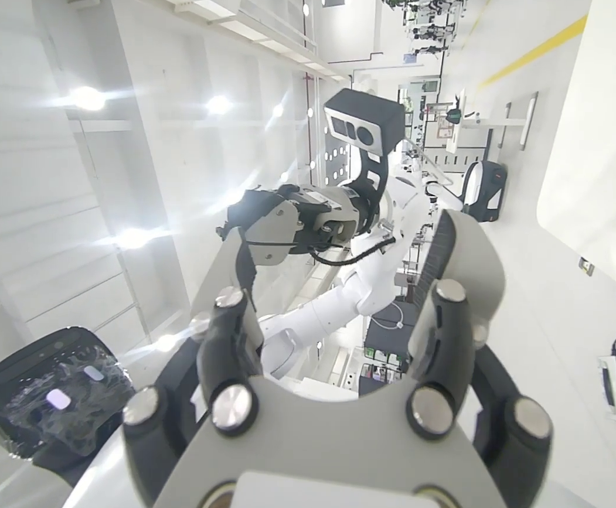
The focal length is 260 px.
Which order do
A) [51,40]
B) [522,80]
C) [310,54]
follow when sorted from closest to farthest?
1. [522,80]
2. [51,40]
3. [310,54]

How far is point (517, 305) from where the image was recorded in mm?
2075

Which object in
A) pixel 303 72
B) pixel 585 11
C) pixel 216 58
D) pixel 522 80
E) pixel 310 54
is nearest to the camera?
pixel 585 11

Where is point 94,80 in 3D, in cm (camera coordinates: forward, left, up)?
(408.5, 325.9, 269.7)

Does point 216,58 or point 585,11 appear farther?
point 216,58

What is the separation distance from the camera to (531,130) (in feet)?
6.47

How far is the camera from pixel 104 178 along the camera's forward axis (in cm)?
421.2

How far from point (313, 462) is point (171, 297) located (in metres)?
6.00

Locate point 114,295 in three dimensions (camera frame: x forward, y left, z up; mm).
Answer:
(4544, 2981, -587)

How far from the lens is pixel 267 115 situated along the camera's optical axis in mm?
6513

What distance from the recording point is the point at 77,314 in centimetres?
419.9

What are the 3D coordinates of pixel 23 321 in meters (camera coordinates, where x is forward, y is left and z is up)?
(3.782, 3.507, -0.789)

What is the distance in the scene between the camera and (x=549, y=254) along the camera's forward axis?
1.64 m

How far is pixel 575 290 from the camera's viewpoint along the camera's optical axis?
137.1 centimetres

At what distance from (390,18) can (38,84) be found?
24.159ft

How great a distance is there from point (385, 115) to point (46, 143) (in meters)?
5.09

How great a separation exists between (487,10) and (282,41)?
14.561 ft

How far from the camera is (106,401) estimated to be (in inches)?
20.58

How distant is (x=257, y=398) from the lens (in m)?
0.07

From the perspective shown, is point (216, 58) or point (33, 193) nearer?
point (33, 193)

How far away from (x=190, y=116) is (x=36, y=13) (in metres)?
2.09

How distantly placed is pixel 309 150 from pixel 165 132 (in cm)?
463.7

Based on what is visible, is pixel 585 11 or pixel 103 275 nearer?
pixel 585 11
